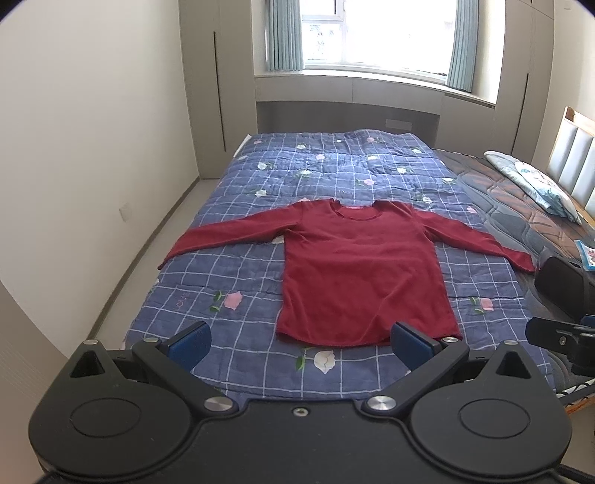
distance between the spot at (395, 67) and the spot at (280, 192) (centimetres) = 216
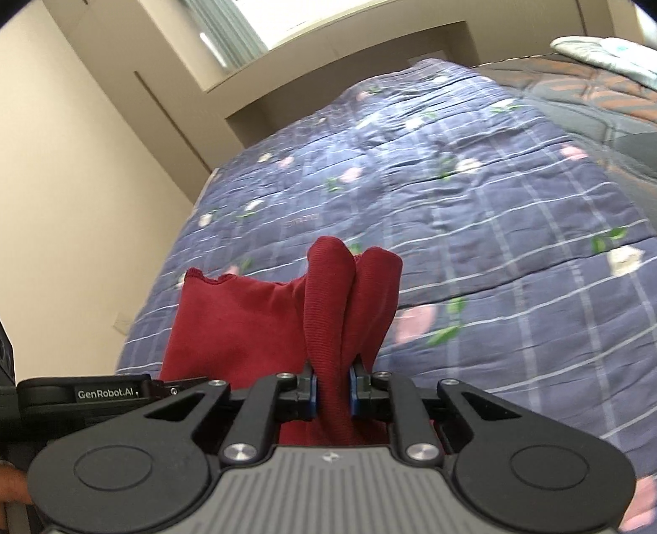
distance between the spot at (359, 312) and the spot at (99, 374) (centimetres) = 145
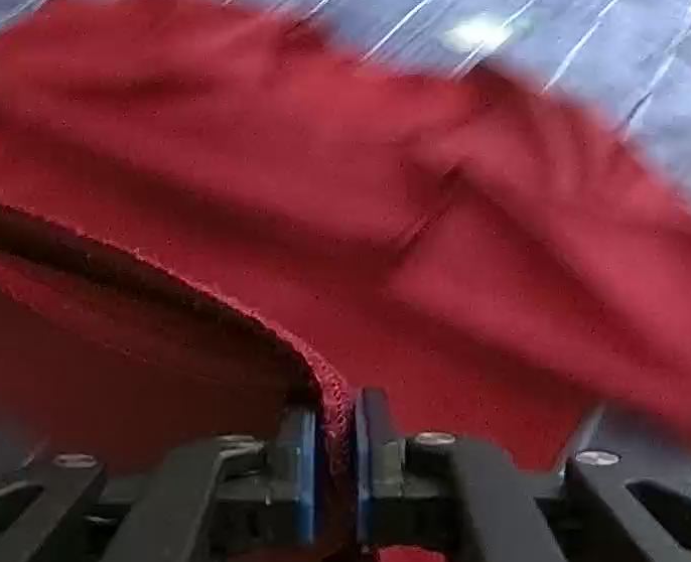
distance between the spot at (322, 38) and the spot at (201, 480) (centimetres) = 48
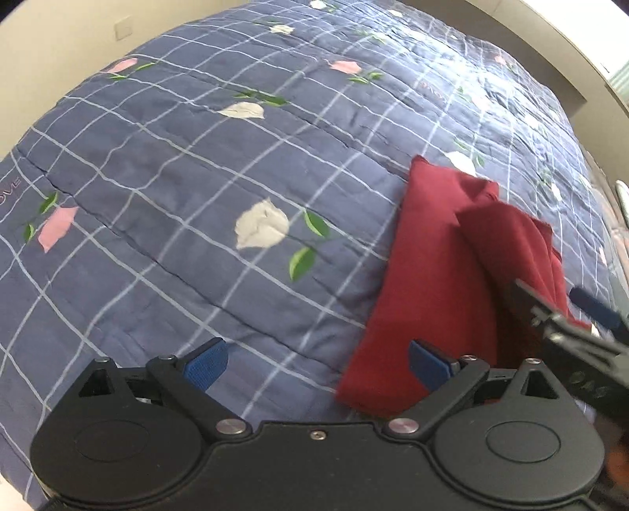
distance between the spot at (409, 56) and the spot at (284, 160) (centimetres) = 44
